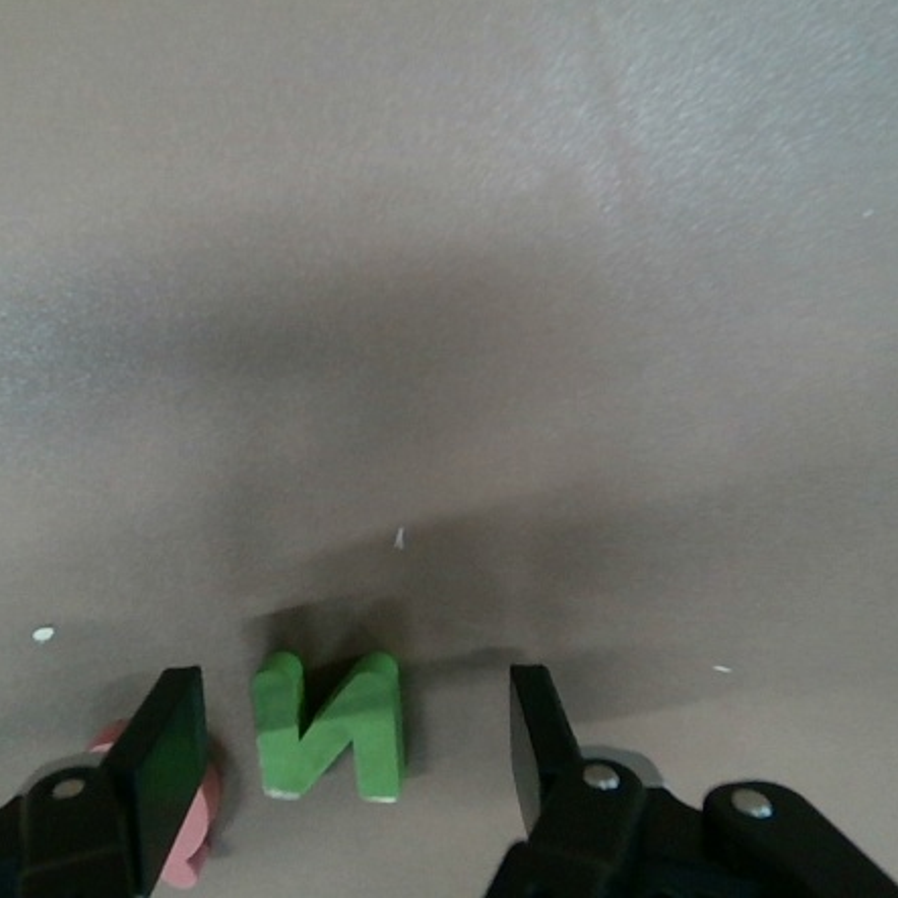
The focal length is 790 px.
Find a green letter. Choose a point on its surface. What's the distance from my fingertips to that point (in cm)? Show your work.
Where the fingertips would meet: at (355, 699), depth: about 16.4 cm
Green letter: at (364, 710), depth: about 15.8 cm
Ahead = object depth - fingertip depth = 15.8 - 16.4 = -0.6 cm
Right of the fingertips: about 0.2 cm
Down from the fingertips: about 0.0 cm
Distance = sqrt(ahead^2 + right^2 + down^2) = sqrt((-0.6)^2 + 0.2^2 + 0.0^2) = 0.6 cm
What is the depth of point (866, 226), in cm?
13.5
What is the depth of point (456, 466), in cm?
15.3
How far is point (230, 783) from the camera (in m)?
0.175
